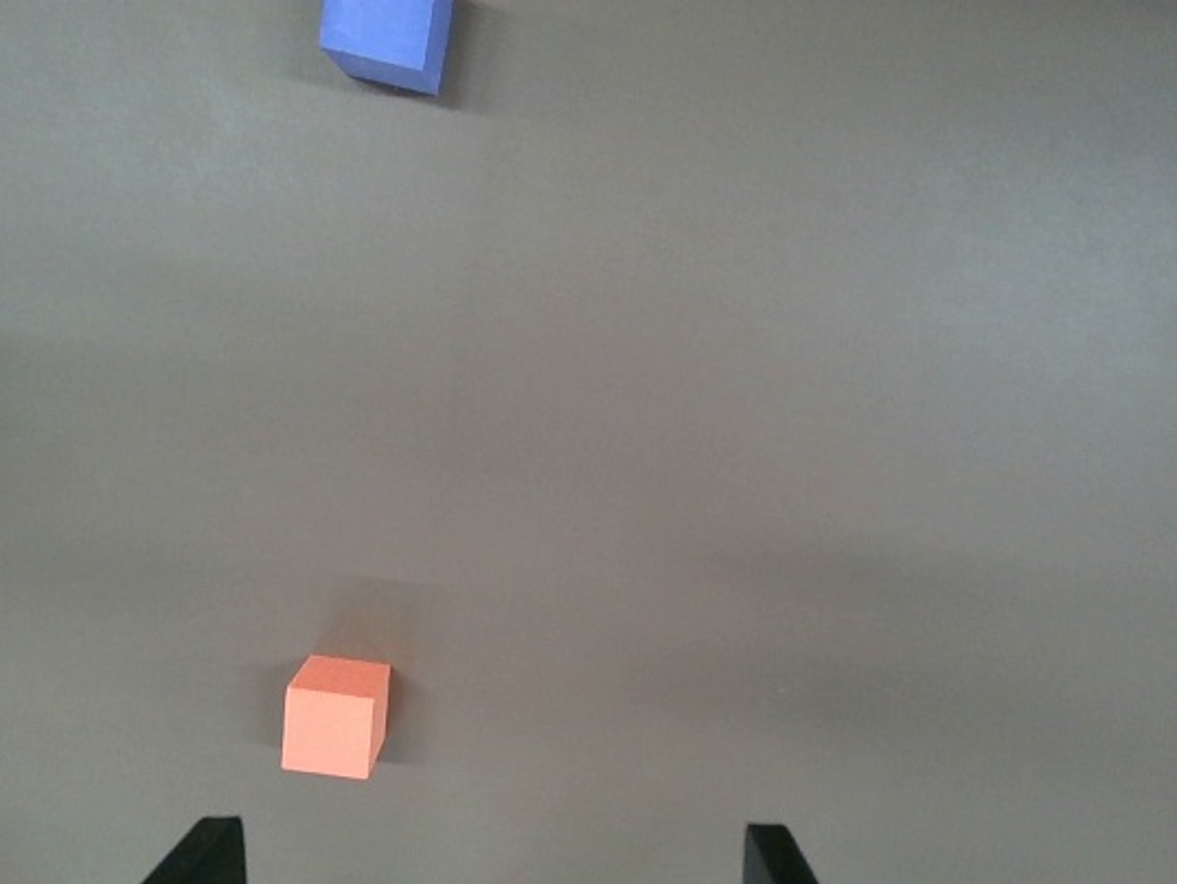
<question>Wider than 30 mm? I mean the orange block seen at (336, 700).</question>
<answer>Yes</answer>
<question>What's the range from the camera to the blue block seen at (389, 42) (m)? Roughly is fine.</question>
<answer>The blue block seen at (389, 42) sits about 0.47 m away.</answer>
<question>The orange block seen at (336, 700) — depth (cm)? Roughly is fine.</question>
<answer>Looks like 57 cm.</answer>
